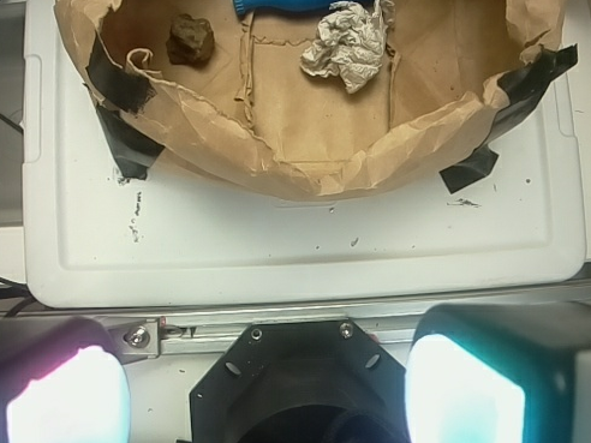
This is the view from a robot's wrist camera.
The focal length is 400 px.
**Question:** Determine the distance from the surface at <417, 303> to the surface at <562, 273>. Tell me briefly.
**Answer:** 11.3cm or so.

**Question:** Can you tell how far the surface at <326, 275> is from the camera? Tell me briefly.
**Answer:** 28.6cm from the camera.

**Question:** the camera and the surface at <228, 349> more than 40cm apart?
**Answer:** No

